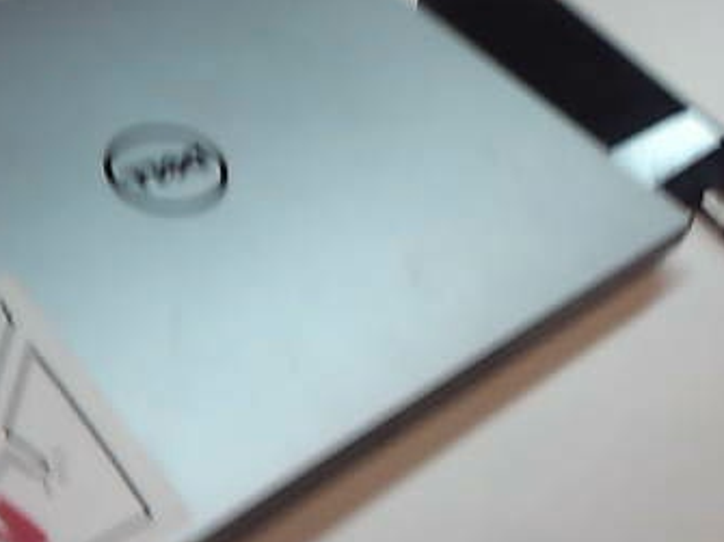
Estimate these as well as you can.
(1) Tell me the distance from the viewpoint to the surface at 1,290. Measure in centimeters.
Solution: 27.4 cm
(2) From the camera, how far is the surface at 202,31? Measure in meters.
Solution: 0.385 m
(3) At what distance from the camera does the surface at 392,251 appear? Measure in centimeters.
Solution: 32.0 cm
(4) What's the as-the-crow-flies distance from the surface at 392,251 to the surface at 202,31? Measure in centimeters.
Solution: 13.2 cm
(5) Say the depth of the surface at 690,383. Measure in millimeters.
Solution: 334 mm
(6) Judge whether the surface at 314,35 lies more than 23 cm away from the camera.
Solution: Yes
